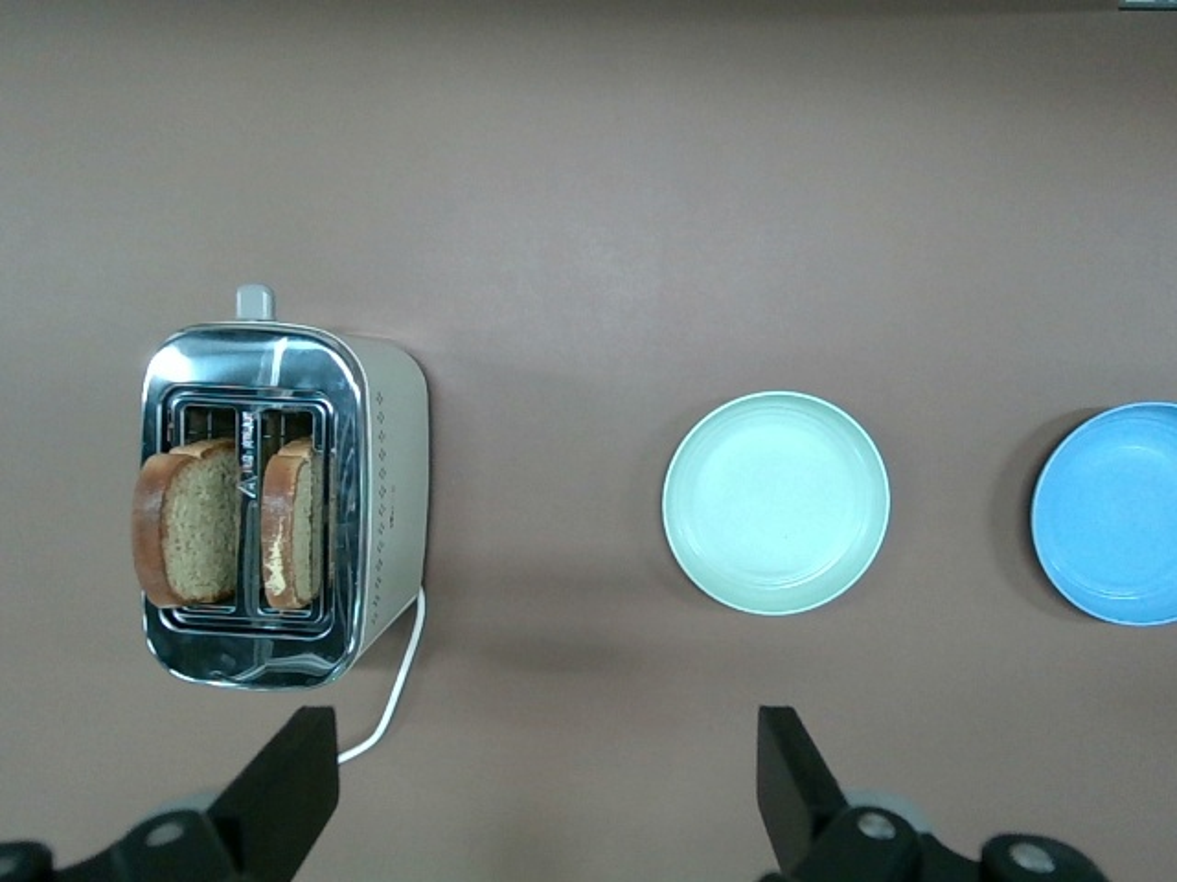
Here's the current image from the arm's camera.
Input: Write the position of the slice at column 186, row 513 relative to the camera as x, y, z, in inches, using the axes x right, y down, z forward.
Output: (-10.2, 1.6, 17.7)
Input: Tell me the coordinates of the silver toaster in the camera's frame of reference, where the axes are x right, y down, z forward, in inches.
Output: (-8.7, -1.7, 18.3)
